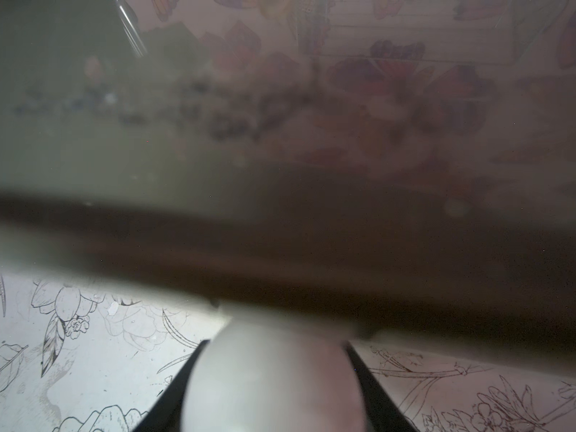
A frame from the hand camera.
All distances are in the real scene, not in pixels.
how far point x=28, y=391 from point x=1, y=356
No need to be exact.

0.05m

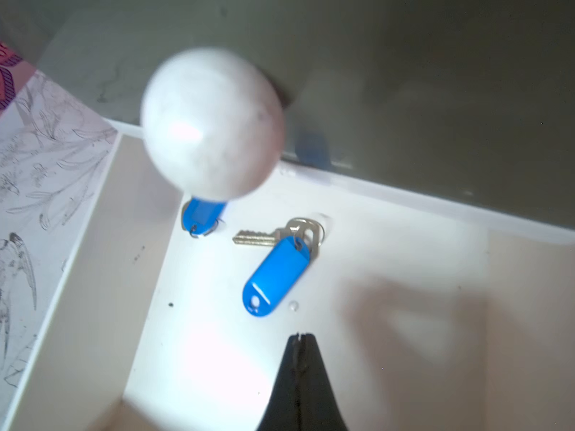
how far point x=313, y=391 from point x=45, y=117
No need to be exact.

0.48m

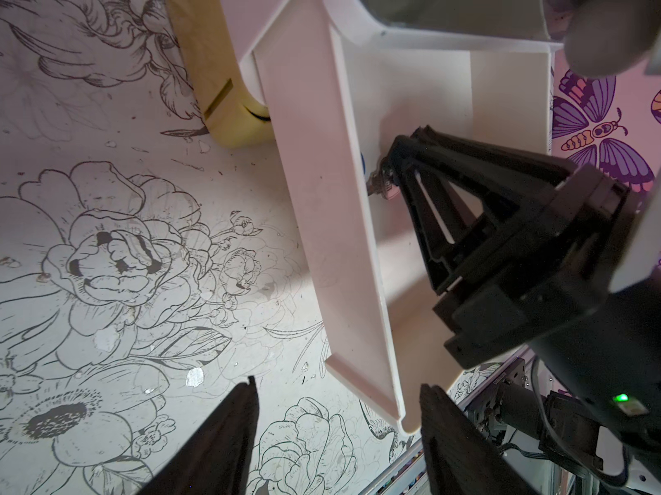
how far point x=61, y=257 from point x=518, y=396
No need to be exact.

0.58m

